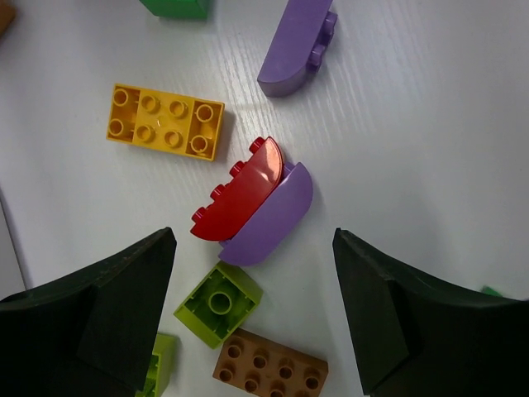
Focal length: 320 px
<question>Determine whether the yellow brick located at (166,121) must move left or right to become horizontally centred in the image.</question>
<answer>right</answer>
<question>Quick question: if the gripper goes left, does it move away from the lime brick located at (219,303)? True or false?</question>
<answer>false</answer>
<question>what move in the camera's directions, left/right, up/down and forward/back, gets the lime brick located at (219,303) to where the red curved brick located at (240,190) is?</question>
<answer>right by 0.014 metres, up by 0.063 metres, back by 0.020 metres</answer>
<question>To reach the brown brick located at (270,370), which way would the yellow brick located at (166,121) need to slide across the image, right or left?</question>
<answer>right</answer>
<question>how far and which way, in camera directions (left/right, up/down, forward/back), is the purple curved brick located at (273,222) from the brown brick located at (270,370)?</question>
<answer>right by 0.001 metres, up by 0.090 metres, back by 0.029 metres</answer>
